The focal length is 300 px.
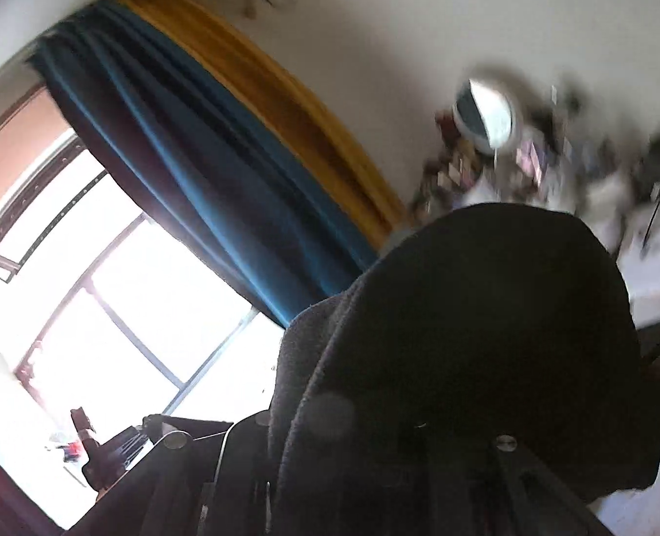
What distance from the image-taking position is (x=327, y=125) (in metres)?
0.85

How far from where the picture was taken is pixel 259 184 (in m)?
0.66

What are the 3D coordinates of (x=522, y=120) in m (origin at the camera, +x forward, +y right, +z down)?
(0.574, 0.481, -0.378)

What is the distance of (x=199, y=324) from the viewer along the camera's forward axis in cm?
194.1

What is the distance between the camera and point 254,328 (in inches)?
80.03

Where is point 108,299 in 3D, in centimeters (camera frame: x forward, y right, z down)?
(164.8, -153.8, 20.4)

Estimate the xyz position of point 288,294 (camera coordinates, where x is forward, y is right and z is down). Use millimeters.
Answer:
(675, -94, 59)

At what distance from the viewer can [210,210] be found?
23.37 inches

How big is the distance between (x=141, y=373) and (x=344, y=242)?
176.0 centimetres

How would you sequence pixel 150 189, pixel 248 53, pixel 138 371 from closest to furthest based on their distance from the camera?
pixel 150 189 → pixel 248 53 → pixel 138 371

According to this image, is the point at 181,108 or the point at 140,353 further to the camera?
the point at 140,353

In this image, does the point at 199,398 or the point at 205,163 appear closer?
the point at 205,163

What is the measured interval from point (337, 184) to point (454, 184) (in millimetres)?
328

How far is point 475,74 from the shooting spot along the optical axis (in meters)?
0.59

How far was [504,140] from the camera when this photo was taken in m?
0.62

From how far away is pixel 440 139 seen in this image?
0.79 m

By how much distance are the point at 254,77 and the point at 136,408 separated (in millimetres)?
2004

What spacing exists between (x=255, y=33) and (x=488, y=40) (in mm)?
817

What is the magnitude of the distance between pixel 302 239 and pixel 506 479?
0.65 metres

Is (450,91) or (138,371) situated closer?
(450,91)

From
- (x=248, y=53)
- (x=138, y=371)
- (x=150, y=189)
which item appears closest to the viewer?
(x=150, y=189)

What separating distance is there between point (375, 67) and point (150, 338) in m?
1.99

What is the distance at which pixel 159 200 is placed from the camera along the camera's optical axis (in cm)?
58.6
